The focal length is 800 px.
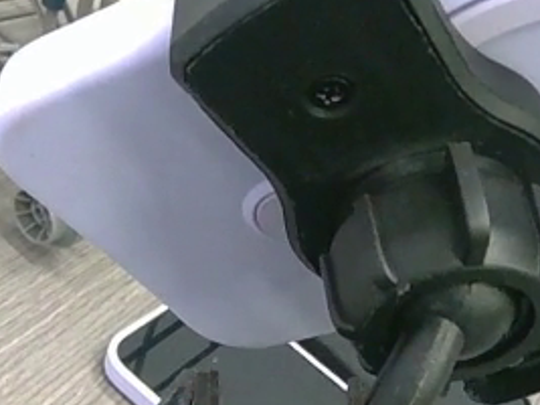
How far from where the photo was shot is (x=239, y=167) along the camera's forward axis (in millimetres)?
109

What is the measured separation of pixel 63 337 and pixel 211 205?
234mm

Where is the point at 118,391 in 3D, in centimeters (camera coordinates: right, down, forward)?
(-6.1, 7.6, 31.6)

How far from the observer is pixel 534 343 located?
0.09m

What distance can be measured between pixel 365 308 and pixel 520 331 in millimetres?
20

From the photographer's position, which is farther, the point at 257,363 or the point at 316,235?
the point at 257,363

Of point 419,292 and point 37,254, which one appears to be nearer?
point 419,292

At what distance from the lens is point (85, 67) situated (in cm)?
9.8

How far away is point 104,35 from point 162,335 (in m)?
0.25

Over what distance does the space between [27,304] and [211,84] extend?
27.5cm

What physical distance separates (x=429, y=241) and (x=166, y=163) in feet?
0.13

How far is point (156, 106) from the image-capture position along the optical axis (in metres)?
0.10

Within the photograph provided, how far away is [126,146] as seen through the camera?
10.6cm

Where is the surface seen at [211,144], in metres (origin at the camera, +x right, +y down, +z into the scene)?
(-0.008, -0.007, 0.106)

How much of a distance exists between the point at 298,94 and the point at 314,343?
11.28 inches

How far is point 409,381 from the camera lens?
0.275 ft

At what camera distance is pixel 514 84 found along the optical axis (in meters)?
0.09

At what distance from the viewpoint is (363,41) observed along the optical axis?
0.262ft

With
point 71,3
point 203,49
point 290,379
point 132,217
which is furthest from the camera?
point 290,379

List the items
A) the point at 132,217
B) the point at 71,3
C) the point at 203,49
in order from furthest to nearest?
the point at 71,3, the point at 132,217, the point at 203,49

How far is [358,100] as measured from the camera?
85mm

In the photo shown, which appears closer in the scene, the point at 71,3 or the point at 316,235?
the point at 316,235

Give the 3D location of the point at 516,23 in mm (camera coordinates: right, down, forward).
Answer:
(28, -20, 90)
